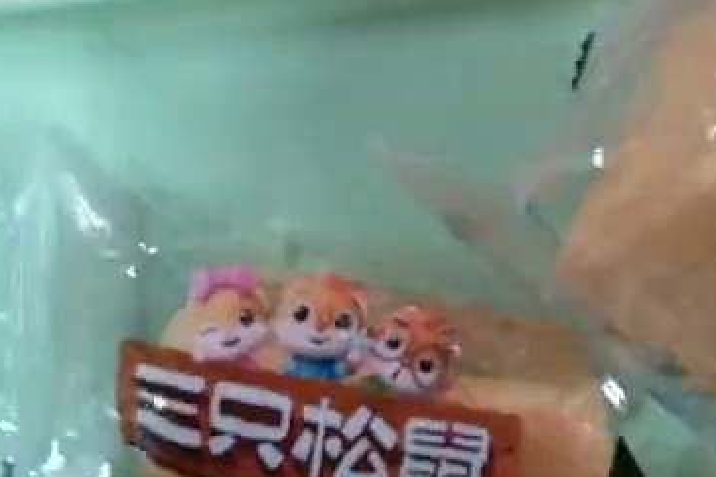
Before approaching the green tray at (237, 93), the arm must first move 2.4 centimeters to the left and 7.1 centimeters up.
